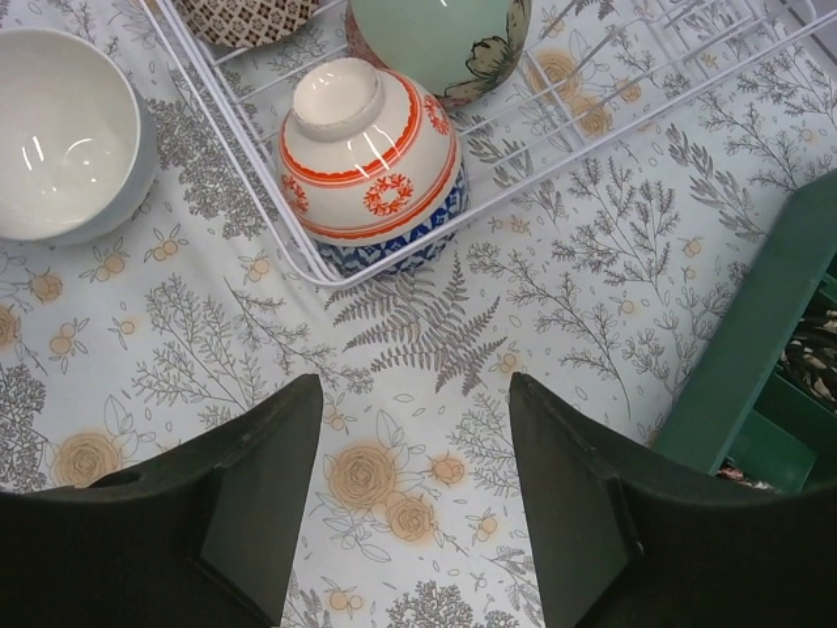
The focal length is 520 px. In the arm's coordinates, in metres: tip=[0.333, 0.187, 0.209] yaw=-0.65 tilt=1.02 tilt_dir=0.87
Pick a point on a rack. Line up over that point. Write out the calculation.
Rack: at (701, 55)
Where the gripper would land: (390, 391)
Offset right in the image ≈ 0.234 m
Offset up in the image ≈ 0.256 m
Image right, in the arm's axes = (cos(yaw), sin(yaw)) = (cos(-0.65), sin(-0.65)) = (0.796, -0.605)
Image up, in the arm's axes = (-sin(yaw), cos(yaw)) = (0.605, 0.796)
Move = offset right × image right + offset up × image up = 0.234 × (0.796, -0.605) + 0.256 × (0.605, 0.796) = (0.341, 0.062) m
Target = tip + move = (0.333, 0.187) + (0.341, 0.062) = (0.674, 0.249) m
Length of the move = √(0.341² + 0.062²) = 0.347 m
Already lined up (within 0.02 m)? 0.347 ≥ 0.02, so no
